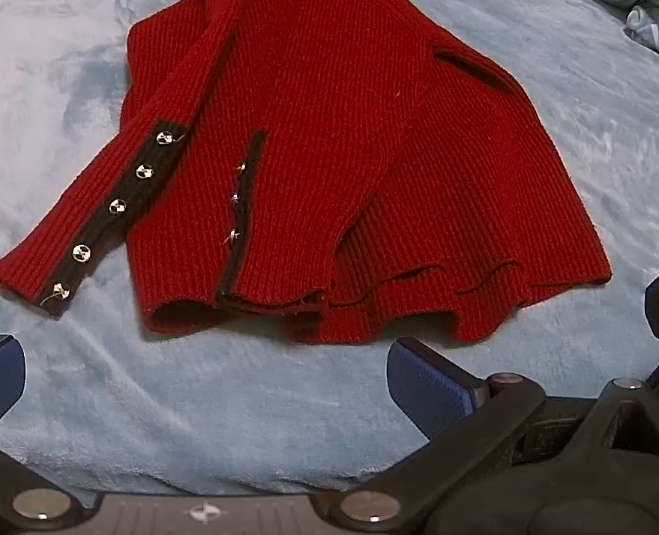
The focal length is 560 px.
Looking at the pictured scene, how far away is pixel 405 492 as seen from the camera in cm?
7.0

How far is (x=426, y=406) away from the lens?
125 mm

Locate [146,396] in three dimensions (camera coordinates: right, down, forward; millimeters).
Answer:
(-110, 82, 326)

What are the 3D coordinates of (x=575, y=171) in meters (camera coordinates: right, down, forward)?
(0.255, -0.089, 0.526)

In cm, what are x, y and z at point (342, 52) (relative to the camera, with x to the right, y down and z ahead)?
(1.9, -21.9, 54.6)

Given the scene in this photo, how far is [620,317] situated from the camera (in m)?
0.427

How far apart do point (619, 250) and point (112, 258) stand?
1.433 feet

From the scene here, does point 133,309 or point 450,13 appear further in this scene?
point 450,13

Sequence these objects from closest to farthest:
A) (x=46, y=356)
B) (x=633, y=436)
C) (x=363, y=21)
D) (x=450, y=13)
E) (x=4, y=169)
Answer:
(x=633, y=436)
(x=46, y=356)
(x=4, y=169)
(x=363, y=21)
(x=450, y=13)

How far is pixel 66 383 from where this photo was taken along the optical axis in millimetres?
318

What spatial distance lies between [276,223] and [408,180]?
0.422ft

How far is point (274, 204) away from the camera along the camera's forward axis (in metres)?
0.385

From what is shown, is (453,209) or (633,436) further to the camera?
(453,209)

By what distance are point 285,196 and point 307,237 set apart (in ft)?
0.147

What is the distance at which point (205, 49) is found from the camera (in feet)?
1.457

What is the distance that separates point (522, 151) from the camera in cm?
51.2

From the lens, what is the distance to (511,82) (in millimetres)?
564

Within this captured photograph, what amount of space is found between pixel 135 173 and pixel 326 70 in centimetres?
23.4

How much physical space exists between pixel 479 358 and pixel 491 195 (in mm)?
133

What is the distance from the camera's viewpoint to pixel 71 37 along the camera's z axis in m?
0.550

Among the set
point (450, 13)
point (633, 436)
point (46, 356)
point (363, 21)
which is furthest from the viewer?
point (450, 13)

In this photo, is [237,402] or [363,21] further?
[363,21]

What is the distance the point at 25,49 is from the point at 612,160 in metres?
0.669
